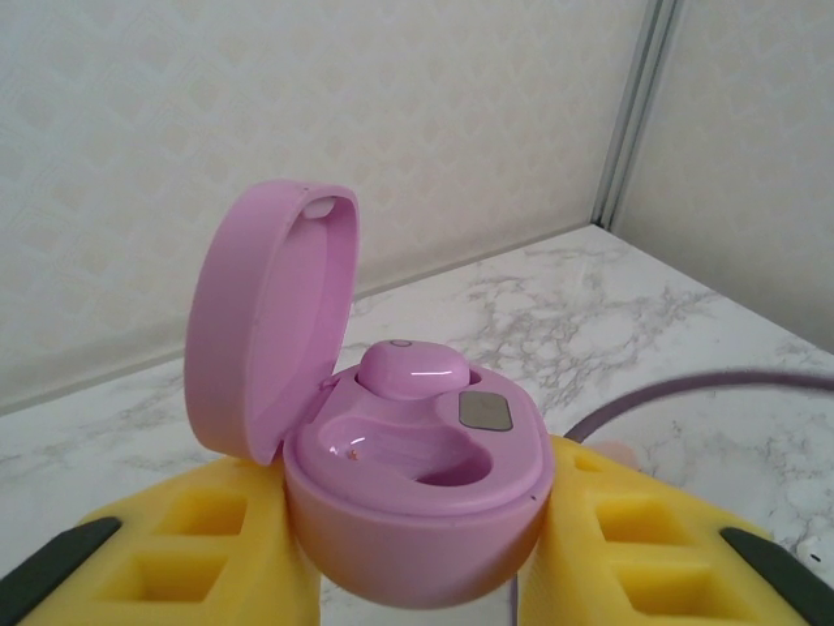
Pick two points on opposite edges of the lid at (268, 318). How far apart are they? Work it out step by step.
True size ~ 3.8 cm
Edge pixels: (234, 455), (302, 184)
Size in the image = sqrt((302 - 234)**2 + (455 - 184)**2) = 279 px
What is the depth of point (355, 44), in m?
0.51
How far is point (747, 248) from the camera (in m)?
0.74
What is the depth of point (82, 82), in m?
0.41
